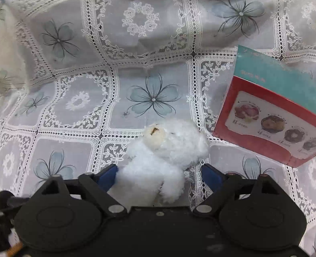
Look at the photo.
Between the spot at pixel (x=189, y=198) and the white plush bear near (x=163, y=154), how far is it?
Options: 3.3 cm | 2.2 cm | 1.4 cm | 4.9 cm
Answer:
4.9 cm
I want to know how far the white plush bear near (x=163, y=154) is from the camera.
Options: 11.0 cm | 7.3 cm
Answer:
11.0 cm
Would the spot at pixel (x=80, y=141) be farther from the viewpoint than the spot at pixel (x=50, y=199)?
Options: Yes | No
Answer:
Yes
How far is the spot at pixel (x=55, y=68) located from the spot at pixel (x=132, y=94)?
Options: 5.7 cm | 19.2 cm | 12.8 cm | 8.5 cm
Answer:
12.8 cm
